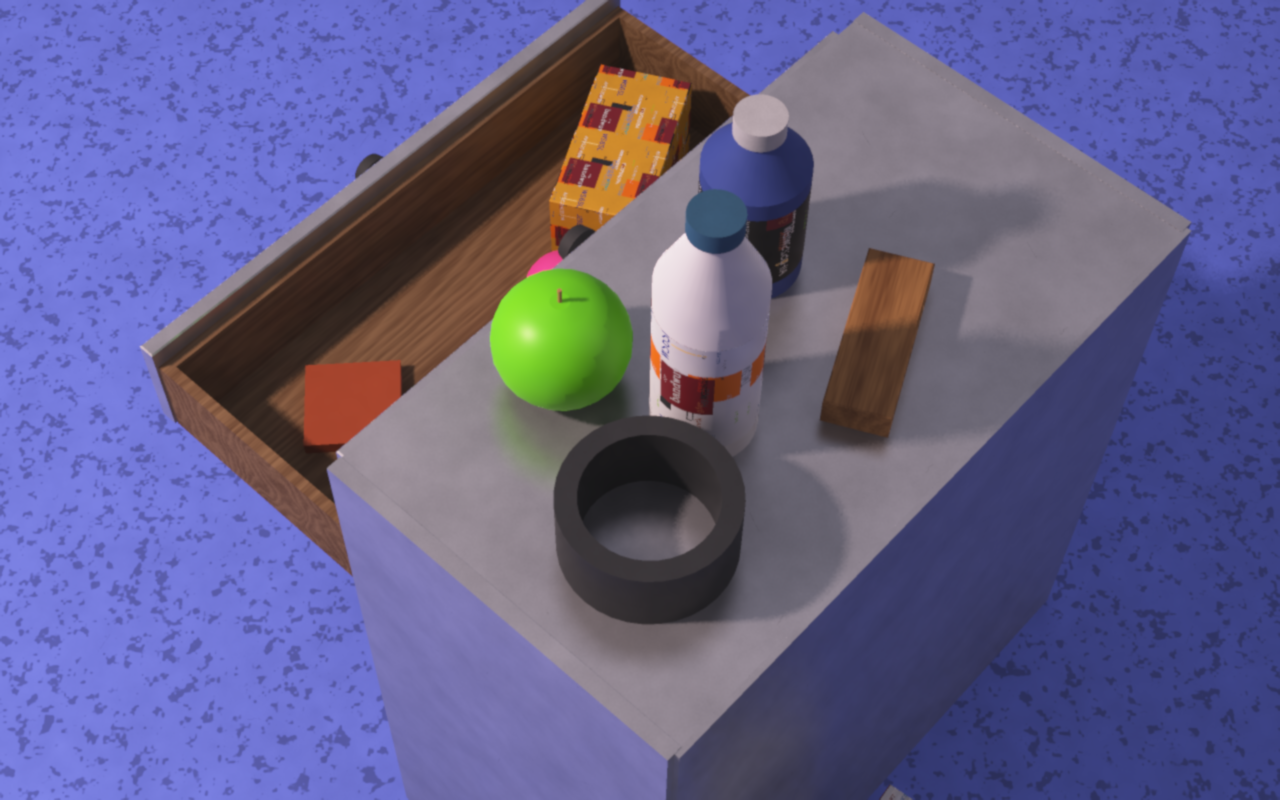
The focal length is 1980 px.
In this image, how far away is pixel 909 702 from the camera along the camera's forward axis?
1.401m

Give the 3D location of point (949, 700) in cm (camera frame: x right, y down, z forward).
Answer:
(23.8, 23.1, 152.5)

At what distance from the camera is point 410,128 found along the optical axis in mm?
1864

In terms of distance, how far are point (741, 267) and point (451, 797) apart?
1.873 feet

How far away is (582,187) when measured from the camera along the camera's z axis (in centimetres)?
135.3

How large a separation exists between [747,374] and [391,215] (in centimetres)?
41.9

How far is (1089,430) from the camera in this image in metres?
1.317

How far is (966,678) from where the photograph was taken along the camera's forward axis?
5.002 feet

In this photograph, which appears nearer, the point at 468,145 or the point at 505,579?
the point at 505,579

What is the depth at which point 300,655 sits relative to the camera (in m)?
1.567

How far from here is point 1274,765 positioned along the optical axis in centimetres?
152.2

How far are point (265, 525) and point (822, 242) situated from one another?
25.22 inches

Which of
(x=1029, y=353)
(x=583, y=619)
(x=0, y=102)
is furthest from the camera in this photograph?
(x=0, y=102)

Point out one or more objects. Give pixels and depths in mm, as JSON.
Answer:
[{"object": "block", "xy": [877, 343], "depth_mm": 1121}]

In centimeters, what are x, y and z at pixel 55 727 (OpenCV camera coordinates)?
(-45.2, 25.3, 153.2)

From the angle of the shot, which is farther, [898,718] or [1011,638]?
[1011,638]

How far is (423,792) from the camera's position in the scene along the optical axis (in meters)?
1.451

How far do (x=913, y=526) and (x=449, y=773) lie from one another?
425mm
